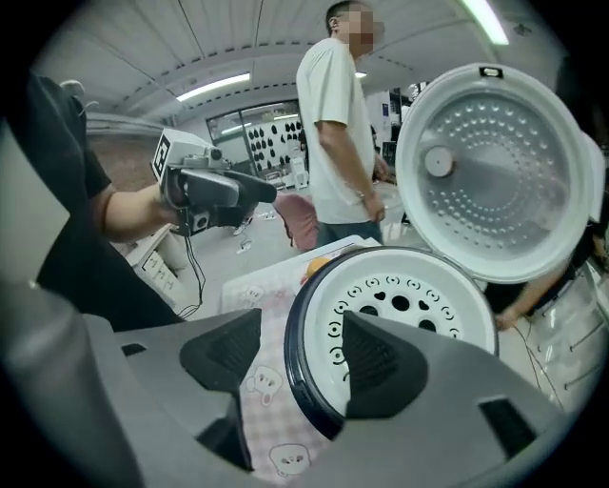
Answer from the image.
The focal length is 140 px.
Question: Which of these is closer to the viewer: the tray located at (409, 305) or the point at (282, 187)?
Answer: the tray located at (409, 305)

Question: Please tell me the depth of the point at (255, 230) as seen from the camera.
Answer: Close to 2.52 m.

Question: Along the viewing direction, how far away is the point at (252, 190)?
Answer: 0.19 m, roughly.

